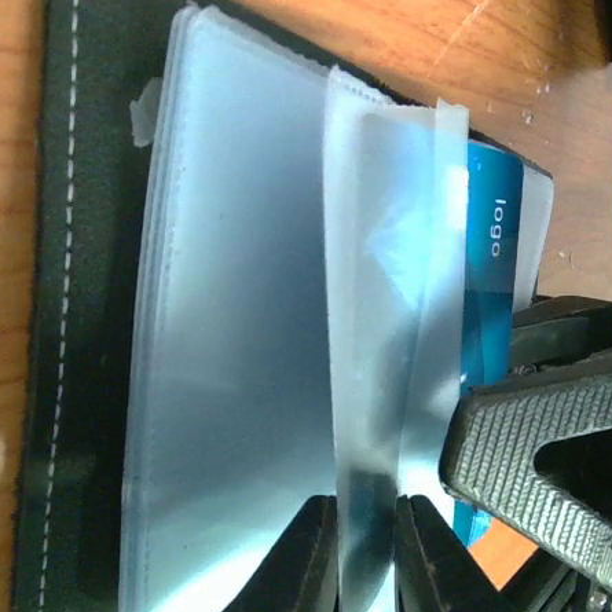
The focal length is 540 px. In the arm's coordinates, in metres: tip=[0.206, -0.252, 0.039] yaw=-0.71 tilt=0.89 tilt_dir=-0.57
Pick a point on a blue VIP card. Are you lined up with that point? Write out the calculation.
Blue VIP card: pixel (495, 171)
Spot straight below the gripper: (366, 528)
Error right in the image ~ 0.040 m
Error up in the image ~ 0.059 m
Image right, in the arm's axes = (cos(yaw), sin(yaw)) = (cos(-0.71), sin(-0.71)) = (0.758, -0.652)
Image up, in the arm's axes = (-sin(yaw), cos(yaw)) = (0.652, 0.758)
Move = error right * image right + error up * image up = 0.040 * (0.758, -0.652) + 0.059 * (0.652, 0.758) = (0.069, 0.019) m
Target = tip + move = (0.206, -0.252) + (0.069, 0.019) = (0.275, -0.233) m
Length of the move = sqrt(0.069**2 + 0.019**2) = 0.072 m
Lined up (within 0.02 m)? 0.072 >= 0.02, so no
